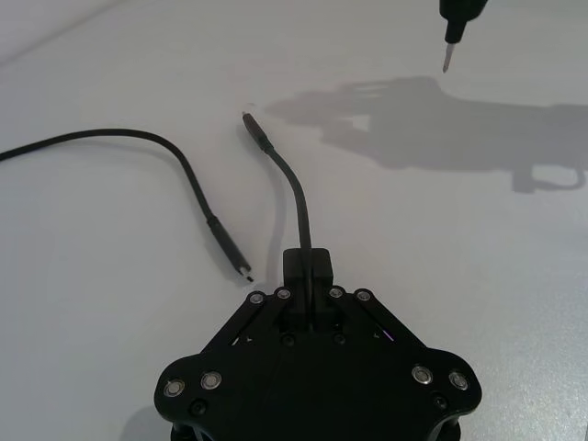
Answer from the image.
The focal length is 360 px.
- What is the distance between the camera and point (254,45) (inches)? No need to be exact. Just the number.
= 15
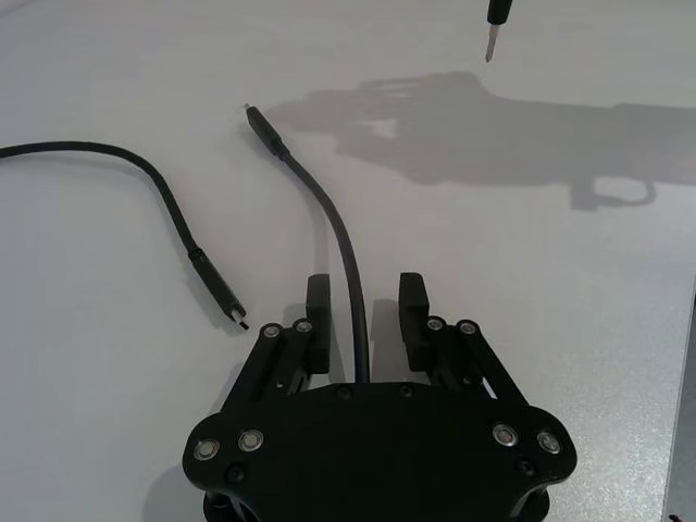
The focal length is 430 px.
- What is the distance between the camera and point (107,277) (inches)? No need to be exact. Just the number.
= 7
